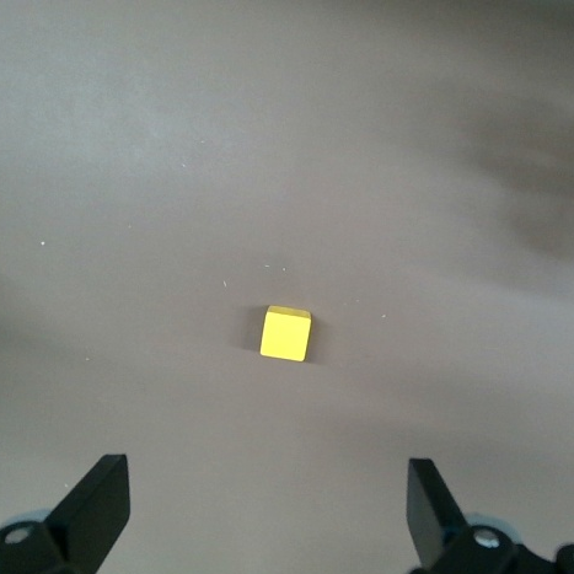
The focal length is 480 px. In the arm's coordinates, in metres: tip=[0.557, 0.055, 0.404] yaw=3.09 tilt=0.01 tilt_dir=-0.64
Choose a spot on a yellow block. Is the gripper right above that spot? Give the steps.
Yellow block: pixel (285, 331)
Going straight down, the gripper lands at: (295, 314)
Gap right in the picture ≈ -0.011 m
Gap up in the picture ≈ -0.018 m
Picture right, in the arm's axes = (cos(yaw), sin(yaw)) = (cos(3.09), sin(3.09)) = (-0.999, 0.052)
Picture up, in the arm's axes = (-sin(yaw), cos(yaw)) = (-0.052, -0.999)
Move = gap right × picture right + gap up × picture up = -0.011 × (-0.999, 0.052) + (-0.018) × (-0.052, -0.999) = (0.012, 0.017) m
New position = tip + move = (0.557, 0.055) + (0.012, 0.017) = (0.569, 0.072) m
Distance to move = √(0.012² + 0.017²) = 0.021 m
Lined up (within 0.02 m)? 0.021 ≥ 0.02, so no
